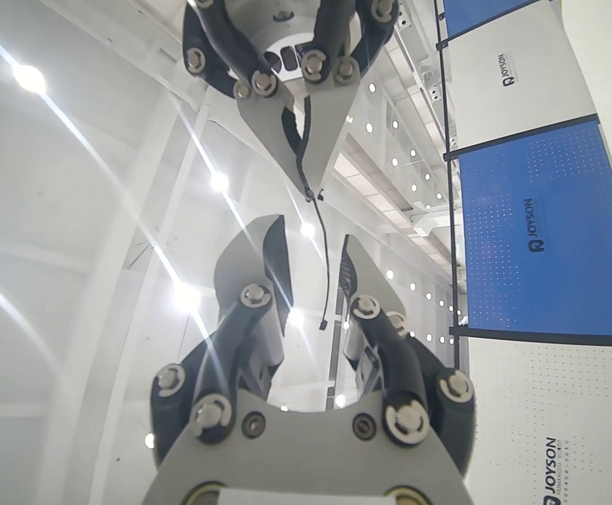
estimated 3D distance, the spot at pixel column 516, row 21 to the spot at pixel column 436, row 180: 4.76 meters.
viewer distance to the spot at pixel column 436, row 180: 6.47 meters.
depth at the spot at pixel column 488, row 43: 2.07 meters.
closer one (the spot at pixel column 516, row 21, the spot at pixel column 482, row 461): The spot at pixel column 482, row 461.
depth reading for the spot at pixel column 27, row 274: 3.01 meters.
real distance the spot at pixel column 27, row 274 to the spot at pixel column 488, row 43: 5.51 meters.
